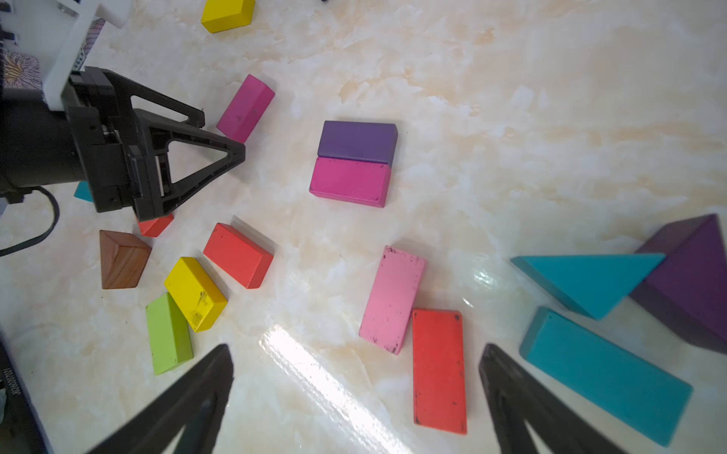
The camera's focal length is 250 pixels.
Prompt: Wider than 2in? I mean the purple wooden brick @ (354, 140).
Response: no

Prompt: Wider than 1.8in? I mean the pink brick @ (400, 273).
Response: no

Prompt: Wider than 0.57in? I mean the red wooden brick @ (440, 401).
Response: yes

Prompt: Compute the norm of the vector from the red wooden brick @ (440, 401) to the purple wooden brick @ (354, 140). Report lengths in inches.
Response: 6.8in

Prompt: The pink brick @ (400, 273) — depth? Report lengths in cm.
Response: 17.0cm

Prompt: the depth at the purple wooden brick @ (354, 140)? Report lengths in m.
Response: 0.199m

